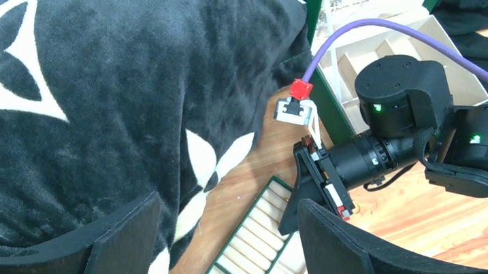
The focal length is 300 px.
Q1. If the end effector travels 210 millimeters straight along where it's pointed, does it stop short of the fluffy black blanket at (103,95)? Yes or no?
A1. no

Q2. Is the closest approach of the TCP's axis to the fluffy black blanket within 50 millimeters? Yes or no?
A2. no

